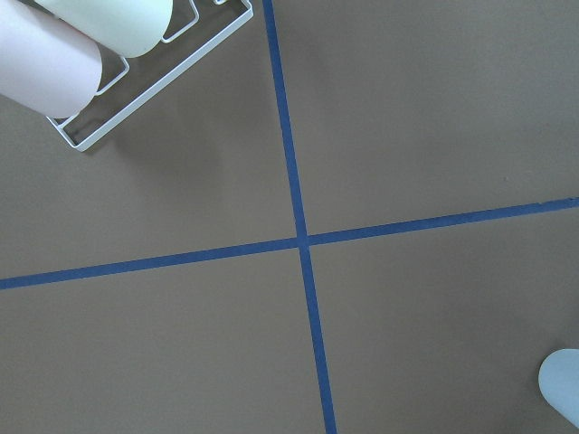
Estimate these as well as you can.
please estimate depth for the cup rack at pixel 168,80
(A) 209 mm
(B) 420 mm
B
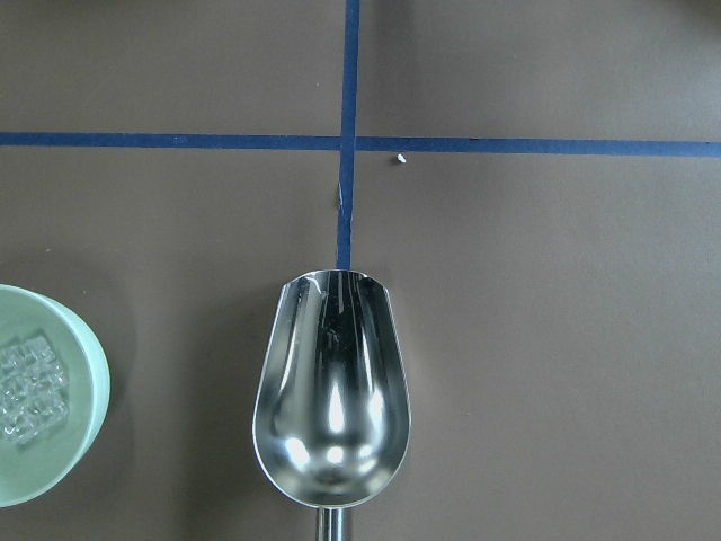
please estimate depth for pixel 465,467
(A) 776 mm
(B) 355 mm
B
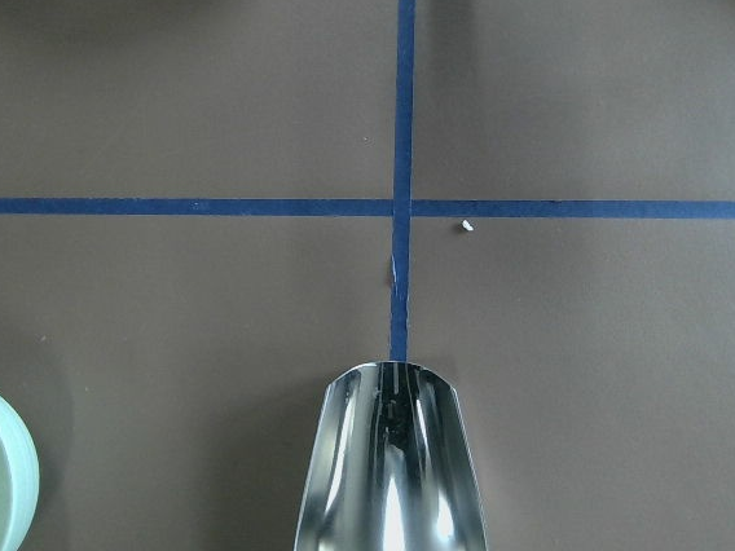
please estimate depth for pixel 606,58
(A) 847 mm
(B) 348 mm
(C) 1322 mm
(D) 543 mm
B
